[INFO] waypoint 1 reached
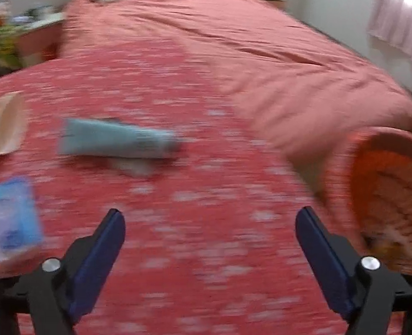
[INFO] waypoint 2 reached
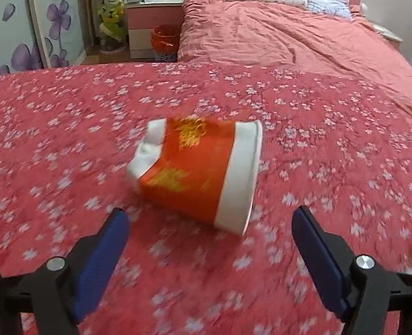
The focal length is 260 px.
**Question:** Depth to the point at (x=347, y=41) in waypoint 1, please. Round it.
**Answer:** 219 centimetres

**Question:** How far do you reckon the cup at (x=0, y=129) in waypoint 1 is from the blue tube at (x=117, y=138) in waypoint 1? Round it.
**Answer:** 14 centimetres

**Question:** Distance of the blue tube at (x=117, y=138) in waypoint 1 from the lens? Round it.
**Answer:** 20 centimetres

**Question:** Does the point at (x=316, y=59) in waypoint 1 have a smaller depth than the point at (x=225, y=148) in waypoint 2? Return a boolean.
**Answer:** False

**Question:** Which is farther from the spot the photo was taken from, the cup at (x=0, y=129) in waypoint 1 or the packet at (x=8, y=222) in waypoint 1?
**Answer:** The cup

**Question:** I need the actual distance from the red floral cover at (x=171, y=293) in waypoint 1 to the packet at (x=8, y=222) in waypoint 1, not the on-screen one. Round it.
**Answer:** 13 centimetres

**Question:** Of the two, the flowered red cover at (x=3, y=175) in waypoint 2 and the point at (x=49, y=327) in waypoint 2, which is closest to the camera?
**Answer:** The point at (x=49, y=327) in waypoint 2

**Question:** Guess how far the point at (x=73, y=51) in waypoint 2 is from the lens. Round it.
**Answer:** 161 centimetres

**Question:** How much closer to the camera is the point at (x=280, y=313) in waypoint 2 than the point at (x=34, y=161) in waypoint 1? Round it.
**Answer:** 8 centimetres

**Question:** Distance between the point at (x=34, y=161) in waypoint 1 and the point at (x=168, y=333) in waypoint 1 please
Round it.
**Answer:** 19 centimetres

